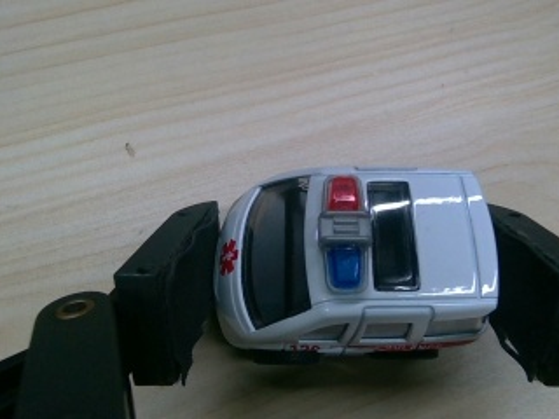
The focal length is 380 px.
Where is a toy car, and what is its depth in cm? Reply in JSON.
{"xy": [357, 259], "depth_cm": 6.0}
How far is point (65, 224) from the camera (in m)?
0.112
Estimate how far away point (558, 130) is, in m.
0.126
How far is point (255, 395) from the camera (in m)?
0.095
